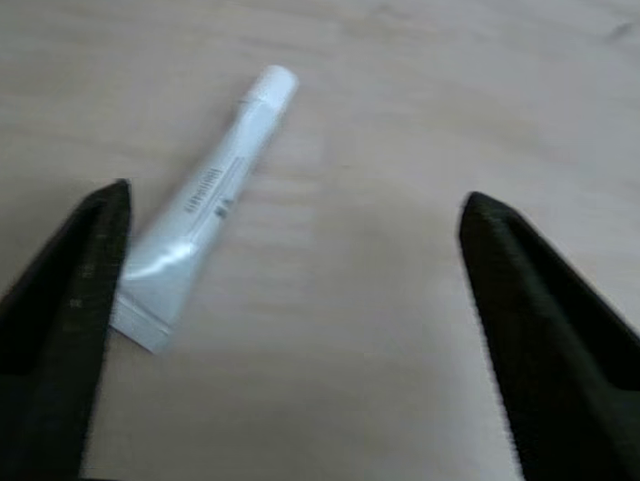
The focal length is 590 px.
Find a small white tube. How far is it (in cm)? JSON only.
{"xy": [169, 252], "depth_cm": 12.7}
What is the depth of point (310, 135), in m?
0.151
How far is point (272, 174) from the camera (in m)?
0.145
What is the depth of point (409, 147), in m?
0.154
